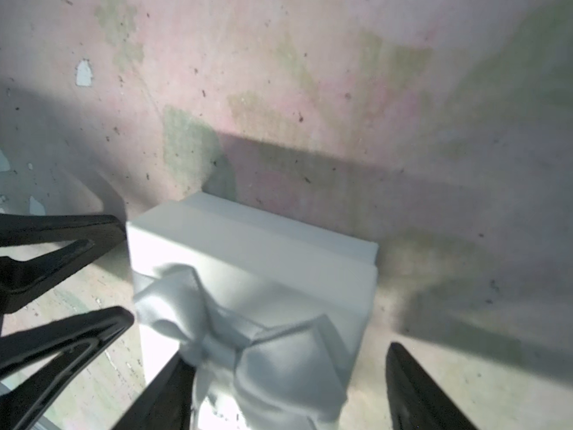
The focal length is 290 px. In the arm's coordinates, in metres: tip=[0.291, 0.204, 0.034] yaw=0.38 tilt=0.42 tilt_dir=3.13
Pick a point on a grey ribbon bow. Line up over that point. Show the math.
Grey ribbon bow: at (289, 385)
Spot straight below the gripper: (285, 357)
Offset right in the picture ≈ 0.007 m
Offset up in the picture ≈ 0.009 m (measured parallel to the ground, though from here the point appears below the landing spot)
Picture right, in the arm's axes = (cos(yaw), sin(yaw)) = (cos(0.38), sin(0.38)) = (0.929, 0.371)
Picture up, in the arm's axes = (-sin(yaw), cos(yaw)) = (-0.371, 0.929)
Move = offset right * picture right + offset up * picture up = 0.007 * (0.929, 0.371) + 0.009 * (-0.371, 0.929) = (0.003, 0.011) m
Goal = tip + move = (0.291, 0.204) + (0.003, 0.011) = (0.294, 0.215) m
Distance to move = sqrt(0.003^2 + 0.011^2) = 0.011 m
Lined up already (within 0.02 m)? 0.011 < 0.02, so yes
